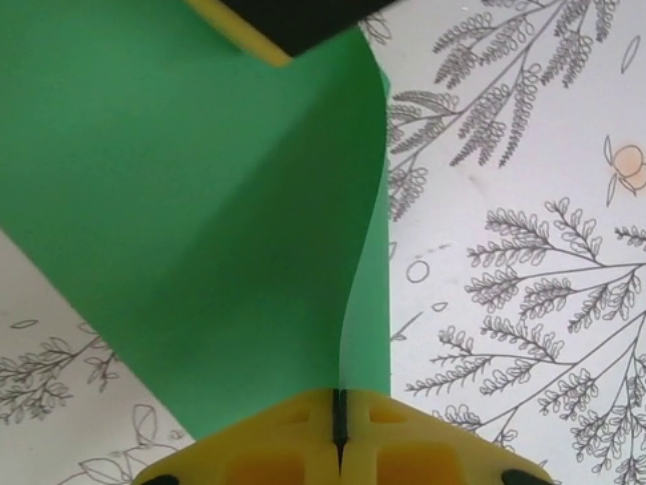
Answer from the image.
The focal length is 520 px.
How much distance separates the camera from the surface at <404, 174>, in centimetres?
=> 13.5cm
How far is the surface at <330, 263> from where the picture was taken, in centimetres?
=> 13.3cm
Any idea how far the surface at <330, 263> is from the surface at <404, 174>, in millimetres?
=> 30mm
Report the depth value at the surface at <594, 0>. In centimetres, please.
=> 13.7cm
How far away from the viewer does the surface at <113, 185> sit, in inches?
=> 4.8in
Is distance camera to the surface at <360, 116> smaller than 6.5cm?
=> No
